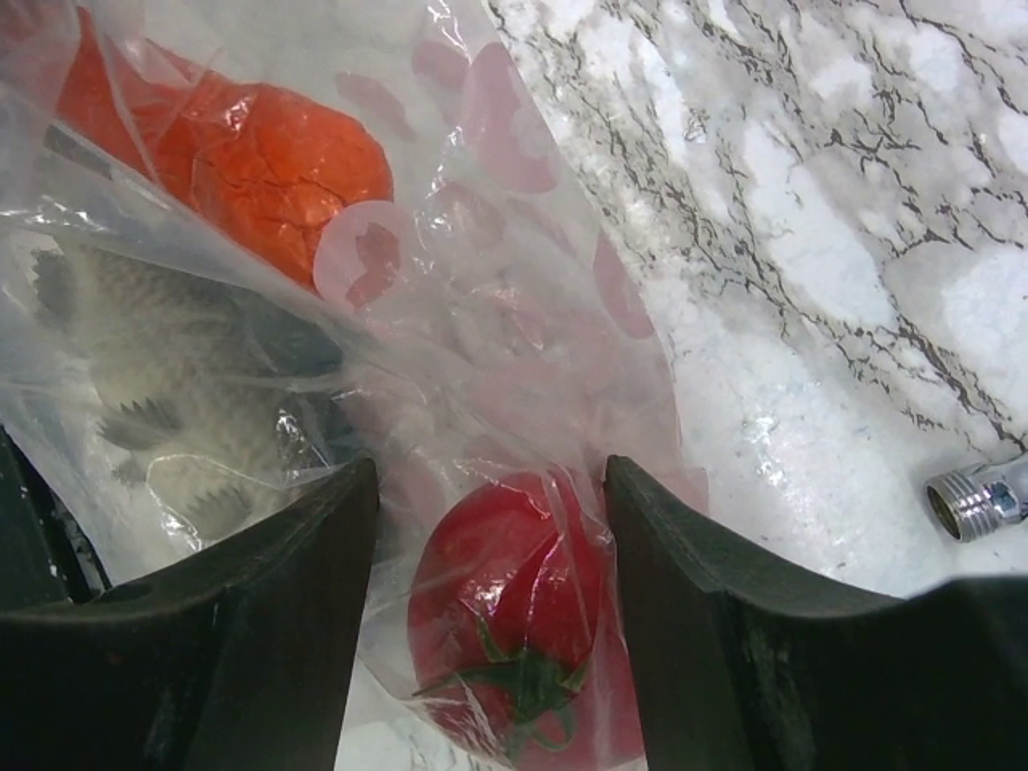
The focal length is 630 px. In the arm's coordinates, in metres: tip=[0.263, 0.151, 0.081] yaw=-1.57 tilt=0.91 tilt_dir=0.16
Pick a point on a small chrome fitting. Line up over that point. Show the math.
Small chrome fitting: at (980, 498)
Spot straight below the gripper: (542, 450)
Offset right in the picture ≈ 0.126 m
Offset up in the picture ≈ -0.012 m
Picture right, in the arm's axes = (cos(yaw), sin(yaw)) = (cos(-1.57), sin(-1.57)) = (0.001, -1.000)
Picture up, in the arm's axes = (-sin(yaw), cos(yaw)) = (1.000, 0.001)
Move = offset right · picture right + offset up · picture up = 0.126 · (0.001, -1.000) + (-0.012) · (1.000, 0.001) = (-0.012, -0.126) m
Goal = tip + move = (0.263, 0.151) + (-0.012, -0.126) = (0.251, 0.025) m
Distance to move = √((-0.012)² + (-0.126)²) = 0.127 m
Lined up already (within 0.02 m)? 0.127 ≥ 0.02, so no
